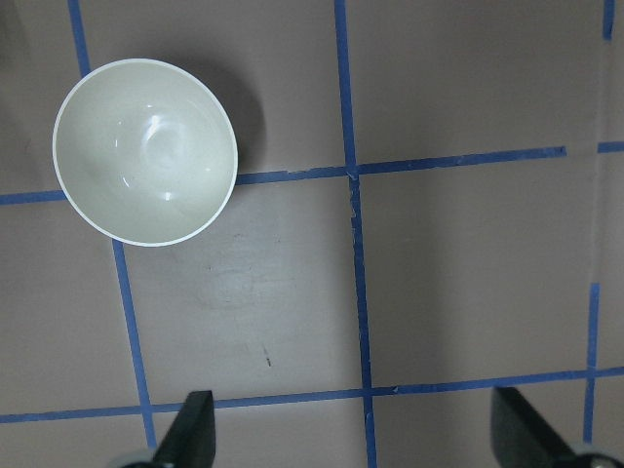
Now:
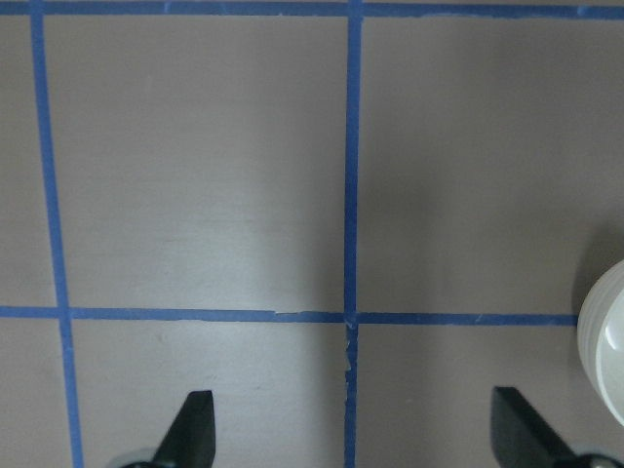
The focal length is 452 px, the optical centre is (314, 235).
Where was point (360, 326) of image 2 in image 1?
[360, 176]
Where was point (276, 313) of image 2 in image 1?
[288, 172]
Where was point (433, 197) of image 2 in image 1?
[413, 55]
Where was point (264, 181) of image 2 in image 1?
[267, 55]
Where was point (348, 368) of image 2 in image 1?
[353, 215]
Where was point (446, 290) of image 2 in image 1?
[431, 137]
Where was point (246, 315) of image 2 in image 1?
[262, 177]
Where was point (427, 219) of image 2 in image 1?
[409, 75]
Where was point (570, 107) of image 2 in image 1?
out of view
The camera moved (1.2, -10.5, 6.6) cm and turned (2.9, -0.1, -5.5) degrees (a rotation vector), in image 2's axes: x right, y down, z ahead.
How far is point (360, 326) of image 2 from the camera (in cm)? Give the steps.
In image 1: (360, 176)
Lens distortion: small
Without the rotation = (360, 176) rotated by (-2.9, 0.1, 5.5) degrees = (365, 204)
Parallax in y = 204 - 326 = -122 px
Pixels from centre = 204 - 235 = -31 px
Depth = (focal length * move down - pixels from centre * move ahead) / parallax = (452 * (-10.5) - (-31) * 6.6) / (-122) = (-4746 - (-204.6)) / (-122) = -4541.4 / (-122) = 37.2 cm
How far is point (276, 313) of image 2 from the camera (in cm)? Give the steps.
In image 1: (288, 172)
Lens distortion: small
Without the rotation = (288, 172) rotated by (-2.9, 0.1, 5.5) degrees = (294, 193)
Parallax in y = 193 - 313 = -120 px
Pixels from centre = 193 - 235 = -42 px
Depth = (focal length * move down - pixels from centre * move ahead) / parallax = (452 * (-10.5) - (-42) * 6.6) / (-120) = (-4746 - (-277.2)) / (-120) = -4468.8 / (-120) = 37.2 cm
